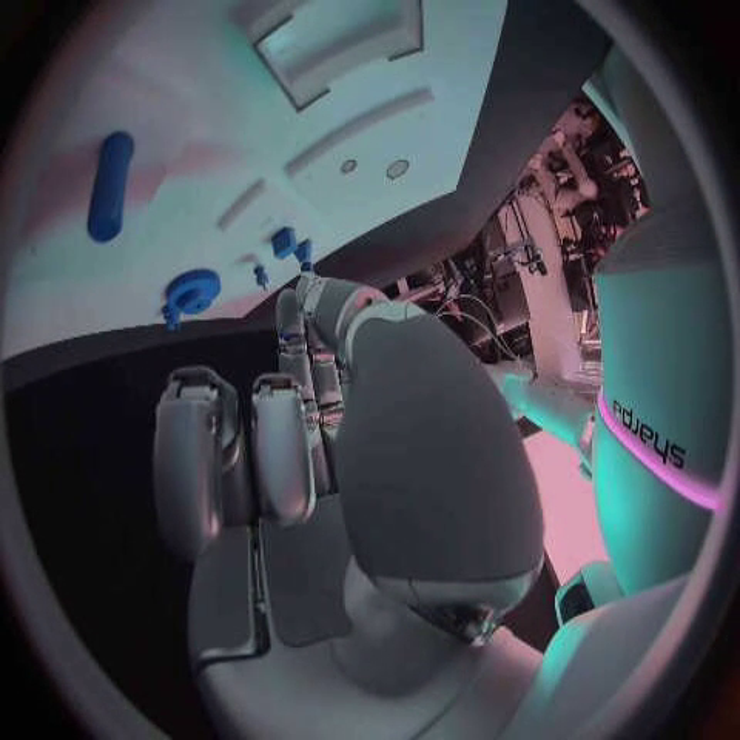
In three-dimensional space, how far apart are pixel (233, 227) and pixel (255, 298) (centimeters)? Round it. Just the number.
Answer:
17
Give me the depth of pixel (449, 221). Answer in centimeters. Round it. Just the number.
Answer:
33
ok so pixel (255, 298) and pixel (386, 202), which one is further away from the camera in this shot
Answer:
pixel (255, 298)
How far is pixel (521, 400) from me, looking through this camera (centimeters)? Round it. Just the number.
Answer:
44
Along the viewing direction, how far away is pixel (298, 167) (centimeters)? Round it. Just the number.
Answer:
12
